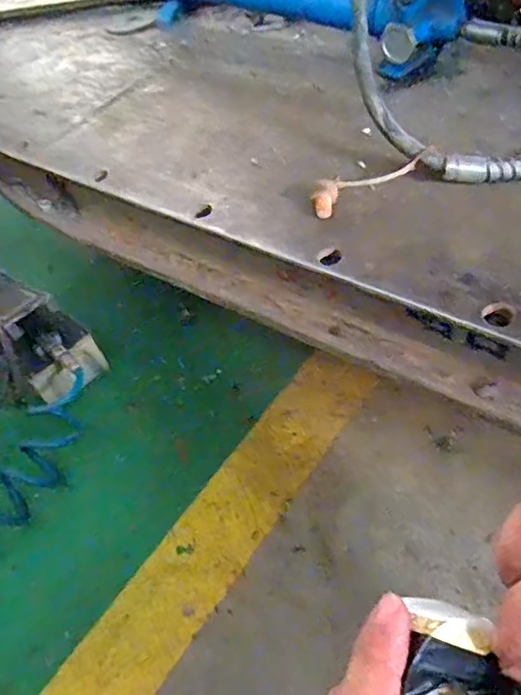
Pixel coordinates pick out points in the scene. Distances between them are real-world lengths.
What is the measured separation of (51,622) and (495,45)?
966 millimetres

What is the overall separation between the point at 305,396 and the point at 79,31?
2.407ft

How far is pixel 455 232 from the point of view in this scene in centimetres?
48.9

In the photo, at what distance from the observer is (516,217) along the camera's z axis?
0.488 m

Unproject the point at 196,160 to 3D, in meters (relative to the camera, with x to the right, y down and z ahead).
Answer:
(-0.072, -0.211, 0.639)

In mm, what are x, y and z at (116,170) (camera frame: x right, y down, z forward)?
(-165, -203, 649)

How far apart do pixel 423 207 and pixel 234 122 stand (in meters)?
0.280

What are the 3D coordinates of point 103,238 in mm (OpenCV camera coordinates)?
(-199, -139, 724)

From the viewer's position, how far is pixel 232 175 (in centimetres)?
60.8

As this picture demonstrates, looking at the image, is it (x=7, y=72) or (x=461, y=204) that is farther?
(x=7, y=72)

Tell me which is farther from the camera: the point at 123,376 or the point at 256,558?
the point at 123,376

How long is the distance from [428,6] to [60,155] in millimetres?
472

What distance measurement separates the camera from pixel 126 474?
3.234 feet

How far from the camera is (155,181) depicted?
62.4cm

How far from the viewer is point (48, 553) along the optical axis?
0.906 m

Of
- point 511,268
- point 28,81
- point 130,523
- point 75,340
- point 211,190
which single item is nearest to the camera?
point 511,268

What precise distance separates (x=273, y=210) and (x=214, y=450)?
54.8 centimetres

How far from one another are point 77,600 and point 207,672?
0.235 meters

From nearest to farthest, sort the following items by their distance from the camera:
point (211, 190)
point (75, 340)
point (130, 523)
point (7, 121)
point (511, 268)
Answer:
point (511, 268)
point (211, 190)
point (7, 121)
point (130, 523)
point (75, 340)

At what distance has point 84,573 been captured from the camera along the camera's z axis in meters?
0.898

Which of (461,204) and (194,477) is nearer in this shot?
(461,204)

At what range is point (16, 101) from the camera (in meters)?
0.804

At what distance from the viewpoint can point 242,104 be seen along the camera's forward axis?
2.276 ft
